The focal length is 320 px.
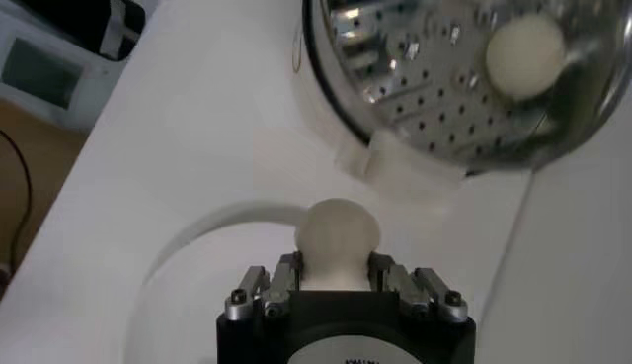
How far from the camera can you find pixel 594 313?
14.10 inches

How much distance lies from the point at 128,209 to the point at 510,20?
0.491 meters

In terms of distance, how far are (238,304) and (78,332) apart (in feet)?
1.214

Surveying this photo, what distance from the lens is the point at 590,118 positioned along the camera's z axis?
0.278m

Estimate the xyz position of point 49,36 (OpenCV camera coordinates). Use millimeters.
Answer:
(-696, -379, 827)

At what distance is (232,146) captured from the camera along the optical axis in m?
0.427

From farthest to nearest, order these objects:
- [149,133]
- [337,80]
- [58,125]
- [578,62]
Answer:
1. [58,125]
2. [149,133]
3. [578,62]
4. [337,80]

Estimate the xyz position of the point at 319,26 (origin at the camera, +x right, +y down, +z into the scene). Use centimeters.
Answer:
(0.0, -13.4, 27.4)

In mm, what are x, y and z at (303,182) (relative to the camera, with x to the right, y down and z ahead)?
(-22, -1, 444)

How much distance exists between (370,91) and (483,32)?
0.472 feet

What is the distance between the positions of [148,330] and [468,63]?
18.62 inches

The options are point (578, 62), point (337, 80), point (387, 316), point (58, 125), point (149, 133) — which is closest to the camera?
point (387, 316)

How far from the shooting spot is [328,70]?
0.282 m

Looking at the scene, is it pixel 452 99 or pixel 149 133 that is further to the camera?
pixel 149 133

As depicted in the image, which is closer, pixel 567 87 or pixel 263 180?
pixel 567 87

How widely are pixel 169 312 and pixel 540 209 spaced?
53.6cm

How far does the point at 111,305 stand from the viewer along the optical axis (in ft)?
1.288

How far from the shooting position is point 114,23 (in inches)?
32.62

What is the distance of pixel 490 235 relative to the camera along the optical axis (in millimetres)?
498

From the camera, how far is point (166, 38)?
415mm

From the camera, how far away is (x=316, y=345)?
0.413ft

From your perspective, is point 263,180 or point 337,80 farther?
point 263,180

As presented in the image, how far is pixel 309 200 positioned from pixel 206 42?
0.820 feet
